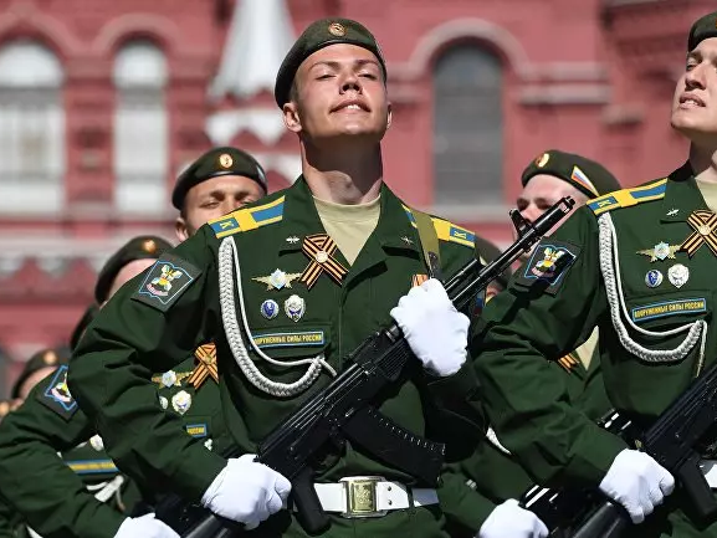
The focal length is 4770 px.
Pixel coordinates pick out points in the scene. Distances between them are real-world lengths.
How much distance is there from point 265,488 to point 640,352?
114 centimetres

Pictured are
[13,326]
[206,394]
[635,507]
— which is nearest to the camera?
[635,507]

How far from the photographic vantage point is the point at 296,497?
12650 millimetres

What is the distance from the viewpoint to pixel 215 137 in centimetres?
4927

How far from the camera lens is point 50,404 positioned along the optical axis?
16.1 metres

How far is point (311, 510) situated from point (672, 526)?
96cm

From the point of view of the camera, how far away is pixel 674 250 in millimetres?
13027

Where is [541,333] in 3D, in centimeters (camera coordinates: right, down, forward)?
(50, 18, 1300)

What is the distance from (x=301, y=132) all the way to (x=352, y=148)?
259mm

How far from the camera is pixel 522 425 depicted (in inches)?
508

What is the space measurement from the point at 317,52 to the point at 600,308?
1.10 meters

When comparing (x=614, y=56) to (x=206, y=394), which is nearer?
(x=206, y=394)

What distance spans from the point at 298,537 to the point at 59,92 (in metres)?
41.5

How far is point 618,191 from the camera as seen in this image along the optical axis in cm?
1338

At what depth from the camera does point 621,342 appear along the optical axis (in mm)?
12916

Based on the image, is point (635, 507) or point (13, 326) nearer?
point (635, 507)

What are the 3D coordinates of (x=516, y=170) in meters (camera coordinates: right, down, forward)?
(1.76, -1.10, 53.34)

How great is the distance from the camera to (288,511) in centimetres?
1269

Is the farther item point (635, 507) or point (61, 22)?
point (61, 22)

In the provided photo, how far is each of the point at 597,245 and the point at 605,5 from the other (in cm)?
4211

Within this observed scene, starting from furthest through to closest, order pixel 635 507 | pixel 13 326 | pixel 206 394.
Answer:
pixel 13 326
pixel 206 394
pixel 635 507

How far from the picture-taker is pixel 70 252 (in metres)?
52.0

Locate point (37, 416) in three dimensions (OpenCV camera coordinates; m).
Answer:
(-1.08, 0.50, 16.07)
